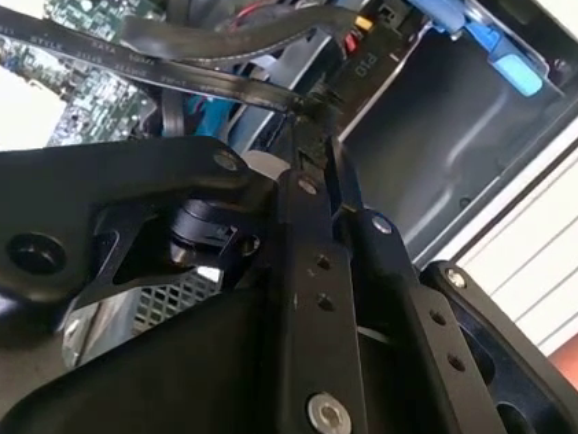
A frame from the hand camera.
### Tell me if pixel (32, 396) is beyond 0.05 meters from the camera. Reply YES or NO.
YES

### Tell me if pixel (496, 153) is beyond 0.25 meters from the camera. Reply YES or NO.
NO

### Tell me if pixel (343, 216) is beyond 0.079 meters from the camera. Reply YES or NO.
YES

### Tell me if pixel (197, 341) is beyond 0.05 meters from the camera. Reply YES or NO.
YES

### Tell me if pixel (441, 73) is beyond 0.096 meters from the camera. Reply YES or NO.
YES

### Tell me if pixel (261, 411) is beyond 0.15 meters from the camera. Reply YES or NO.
NO

